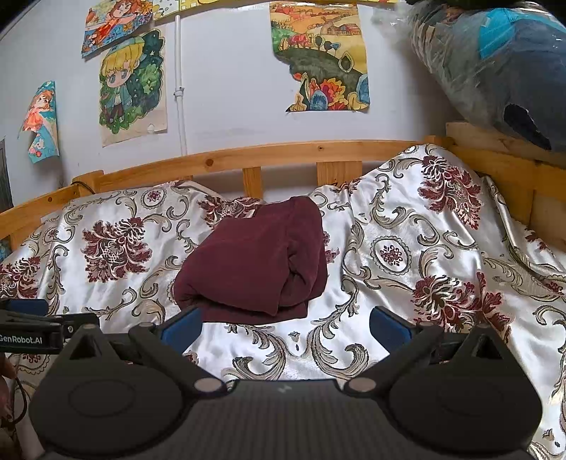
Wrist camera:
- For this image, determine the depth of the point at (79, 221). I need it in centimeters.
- Estimated at 43.7 centimeters.
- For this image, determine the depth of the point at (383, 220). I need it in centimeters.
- Estimated at 45.7 centimeters.
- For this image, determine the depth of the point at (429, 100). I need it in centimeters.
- Estimated at 60.5 centimeters.
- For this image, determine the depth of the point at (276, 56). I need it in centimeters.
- Estimated at 58.1 centimeters.
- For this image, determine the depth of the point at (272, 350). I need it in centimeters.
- Estimated at 28.4 centimeters.
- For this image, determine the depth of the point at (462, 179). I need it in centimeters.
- Estimated at 43.7 centimeters.
